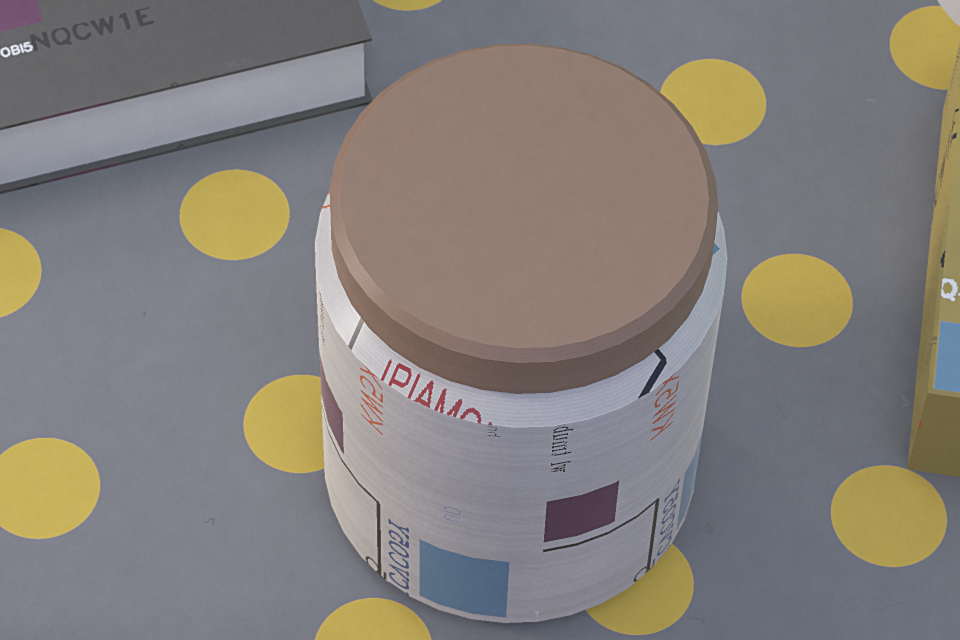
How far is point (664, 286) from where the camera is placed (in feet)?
1.94

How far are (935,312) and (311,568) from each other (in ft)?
0.48

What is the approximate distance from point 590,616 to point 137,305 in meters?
0.13

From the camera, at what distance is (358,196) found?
60.1 cm

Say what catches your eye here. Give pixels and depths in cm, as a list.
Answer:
- jar (517, 329): 58.6 cm

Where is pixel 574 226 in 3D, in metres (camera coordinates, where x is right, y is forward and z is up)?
(0.018, 0.598, 0.018)

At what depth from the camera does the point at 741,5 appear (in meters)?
0.76

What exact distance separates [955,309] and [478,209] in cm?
12.9

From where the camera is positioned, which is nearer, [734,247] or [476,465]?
[476,465]

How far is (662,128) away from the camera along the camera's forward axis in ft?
2.01

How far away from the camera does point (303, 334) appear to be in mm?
710

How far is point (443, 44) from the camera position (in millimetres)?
756

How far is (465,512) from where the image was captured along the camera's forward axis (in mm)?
628

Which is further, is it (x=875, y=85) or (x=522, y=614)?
(x=875, y=85)

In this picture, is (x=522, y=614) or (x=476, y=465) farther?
(x=522, y=614)

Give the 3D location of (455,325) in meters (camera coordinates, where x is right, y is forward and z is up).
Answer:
(-0.005, 0.586, -0.001)

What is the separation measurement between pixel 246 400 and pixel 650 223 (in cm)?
13.7

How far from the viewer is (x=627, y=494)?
0.63 metres
